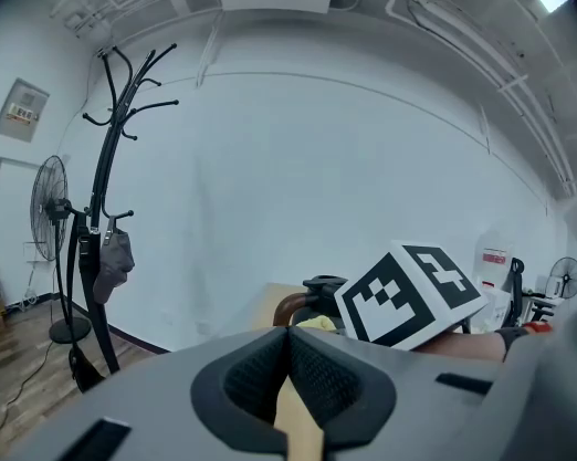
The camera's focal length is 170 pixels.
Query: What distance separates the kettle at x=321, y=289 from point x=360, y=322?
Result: Straight line: 17.1 cm.
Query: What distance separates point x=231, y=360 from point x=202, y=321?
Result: Straight line: 117.8 cm.
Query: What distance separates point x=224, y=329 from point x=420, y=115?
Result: Straight line: 216.8 cm.
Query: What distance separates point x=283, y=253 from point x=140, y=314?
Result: Straight line: 122.7 cm.
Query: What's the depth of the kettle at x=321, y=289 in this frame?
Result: It's 26.7 cm away.
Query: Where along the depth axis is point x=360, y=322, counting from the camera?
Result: About 10.0 cm from the camera.
